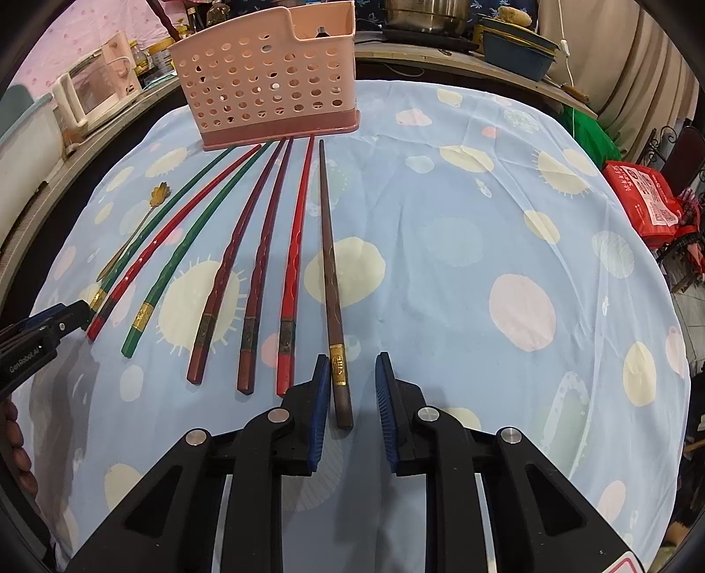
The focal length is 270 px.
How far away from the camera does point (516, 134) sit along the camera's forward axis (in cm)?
23.0

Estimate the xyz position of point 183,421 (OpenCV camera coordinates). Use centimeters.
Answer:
(-9.1, 6.7, 11.3)

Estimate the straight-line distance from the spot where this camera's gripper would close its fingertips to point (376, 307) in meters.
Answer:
0.04

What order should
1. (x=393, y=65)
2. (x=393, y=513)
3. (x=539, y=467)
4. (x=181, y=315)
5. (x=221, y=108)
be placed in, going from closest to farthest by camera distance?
(x=539, y=467)
(x=393, y=513)
(x=181, y=315)
(x=221, y=108)
(x=393, y=65)

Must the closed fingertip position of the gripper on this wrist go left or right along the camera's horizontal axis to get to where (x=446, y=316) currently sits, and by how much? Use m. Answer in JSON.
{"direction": "right", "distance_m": 0.047}

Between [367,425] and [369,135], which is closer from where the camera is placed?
[367,425]

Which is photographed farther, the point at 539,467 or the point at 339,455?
the point at 339,455

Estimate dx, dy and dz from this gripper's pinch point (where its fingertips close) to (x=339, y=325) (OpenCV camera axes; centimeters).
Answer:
(-0.9, -2.2, 0.7)

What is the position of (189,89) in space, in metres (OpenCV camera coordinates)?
(-0.175, -0.219, 0.184)

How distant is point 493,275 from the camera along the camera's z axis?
0.15 m

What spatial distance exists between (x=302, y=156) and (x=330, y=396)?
0.20 meters

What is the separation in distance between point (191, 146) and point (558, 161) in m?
0.44

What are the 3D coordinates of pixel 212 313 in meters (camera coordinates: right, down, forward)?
(-0.082, 0.010, 0.143)

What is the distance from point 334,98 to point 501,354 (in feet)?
0.84

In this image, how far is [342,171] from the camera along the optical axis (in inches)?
8.03

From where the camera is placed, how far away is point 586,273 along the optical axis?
14.3cm

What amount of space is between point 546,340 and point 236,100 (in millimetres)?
326

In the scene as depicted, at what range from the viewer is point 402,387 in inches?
3.71

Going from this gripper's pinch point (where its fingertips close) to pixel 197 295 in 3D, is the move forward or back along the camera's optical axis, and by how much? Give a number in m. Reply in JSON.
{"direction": "forward", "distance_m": 0.023}

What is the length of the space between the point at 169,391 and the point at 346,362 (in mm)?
103

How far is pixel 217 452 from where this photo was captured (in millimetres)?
64

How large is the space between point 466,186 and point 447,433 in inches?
7.26

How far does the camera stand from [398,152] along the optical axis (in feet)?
0.71

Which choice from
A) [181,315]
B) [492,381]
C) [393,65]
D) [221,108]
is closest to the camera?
[492,381]

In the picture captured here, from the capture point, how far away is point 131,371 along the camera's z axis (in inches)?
4.96

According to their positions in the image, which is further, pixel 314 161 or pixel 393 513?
pixel 314 161

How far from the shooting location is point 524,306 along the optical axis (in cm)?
13.6
